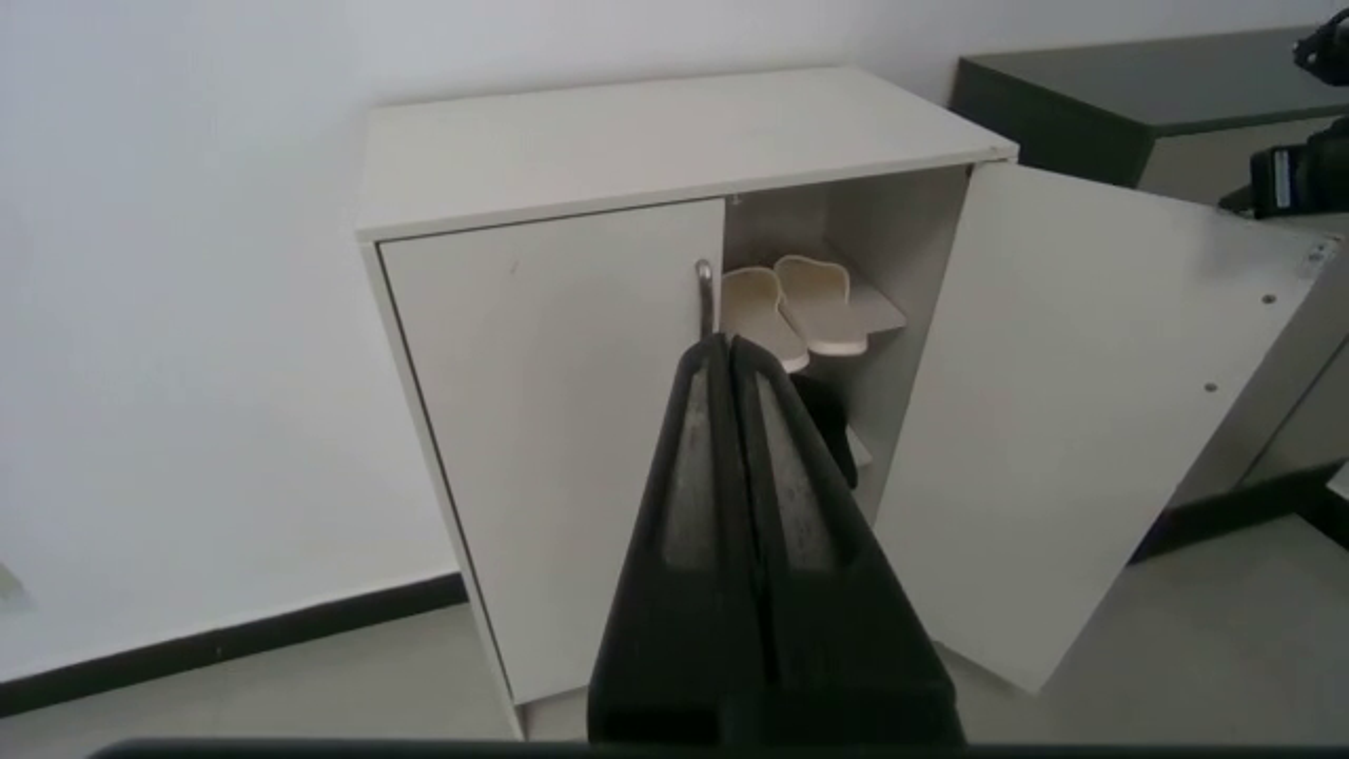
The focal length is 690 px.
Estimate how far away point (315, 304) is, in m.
0.697
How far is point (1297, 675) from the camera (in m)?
1.005
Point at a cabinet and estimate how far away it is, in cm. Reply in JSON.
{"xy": [631, 138], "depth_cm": 52.1}
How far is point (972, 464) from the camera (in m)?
0.678
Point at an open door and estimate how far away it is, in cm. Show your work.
Location: (1097, 401)
Edge pixels: (937, 308), (1184, 473)
Apparent span = √((1184 - 937)² + (473 - 308)²) = 297 px
Real span ≈ 24.1 cm
Distance = focal length · real span / apparent span = 690 · 24.1 / 297 = 56.0 cm
